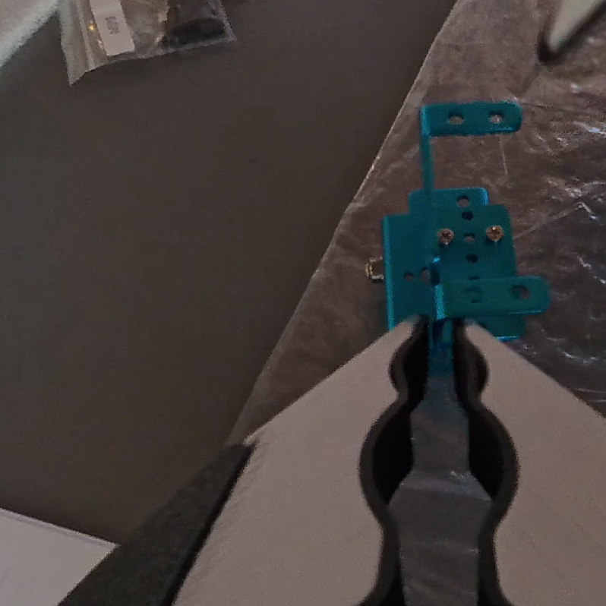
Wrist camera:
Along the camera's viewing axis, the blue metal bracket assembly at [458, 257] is 6.6 in out.
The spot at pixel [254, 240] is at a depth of 8.5 in.
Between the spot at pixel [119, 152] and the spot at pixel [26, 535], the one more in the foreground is the spot at pixel [26, 535].
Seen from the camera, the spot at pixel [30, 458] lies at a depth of 7.6 in.
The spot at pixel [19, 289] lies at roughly 8.7 in from the camera.
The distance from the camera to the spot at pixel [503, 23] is 9.5 in.
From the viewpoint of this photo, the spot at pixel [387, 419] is 3.8 in away.
